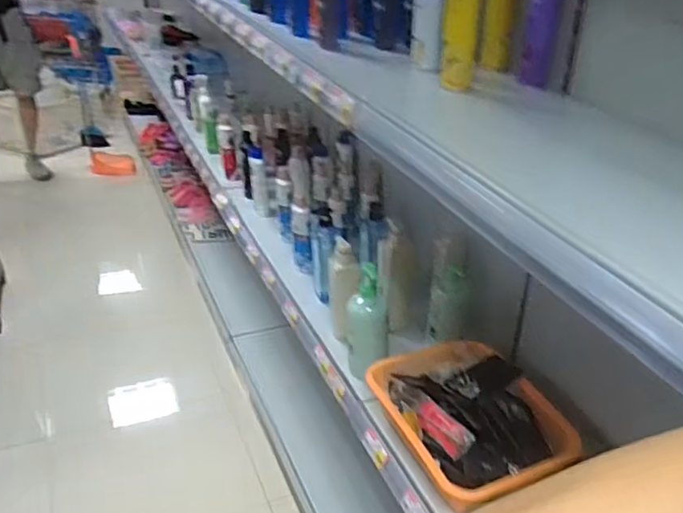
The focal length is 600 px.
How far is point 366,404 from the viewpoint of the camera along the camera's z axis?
1214mm

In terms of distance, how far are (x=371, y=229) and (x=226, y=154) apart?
0.923 m

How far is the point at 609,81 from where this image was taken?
91.7 centimetres

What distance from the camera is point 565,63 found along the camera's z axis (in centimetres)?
108.4

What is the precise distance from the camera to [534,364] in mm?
1295

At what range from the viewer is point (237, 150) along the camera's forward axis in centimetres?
227.7

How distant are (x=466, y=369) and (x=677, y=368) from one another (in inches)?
30.73

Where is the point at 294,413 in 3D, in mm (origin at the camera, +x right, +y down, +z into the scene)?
(-154, 534, 2039)

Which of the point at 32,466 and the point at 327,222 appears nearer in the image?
the point at 327,222

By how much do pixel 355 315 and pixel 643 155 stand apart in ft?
2.118

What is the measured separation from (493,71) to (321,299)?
69.4 cm

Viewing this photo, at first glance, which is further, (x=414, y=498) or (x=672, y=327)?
(x=414, y=498)

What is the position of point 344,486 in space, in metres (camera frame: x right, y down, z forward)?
(0.009, 0.726, 1.846)

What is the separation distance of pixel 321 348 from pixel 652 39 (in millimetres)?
918

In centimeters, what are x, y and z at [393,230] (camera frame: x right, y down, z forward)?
(12.3, -5.3, 138.4)

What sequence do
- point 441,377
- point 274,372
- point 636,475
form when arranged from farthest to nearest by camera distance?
point 274,372
point 441,377
point 636,475

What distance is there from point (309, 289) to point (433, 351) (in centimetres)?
48.2

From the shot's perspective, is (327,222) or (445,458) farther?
(327,222)

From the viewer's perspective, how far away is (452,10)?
101.2 centimetres

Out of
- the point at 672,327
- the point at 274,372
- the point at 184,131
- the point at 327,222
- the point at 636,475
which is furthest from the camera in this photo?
the point at 184,131

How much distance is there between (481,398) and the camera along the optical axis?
1.121m

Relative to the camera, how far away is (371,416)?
46.83 inches

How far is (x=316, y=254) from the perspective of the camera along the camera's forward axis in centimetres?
156.6
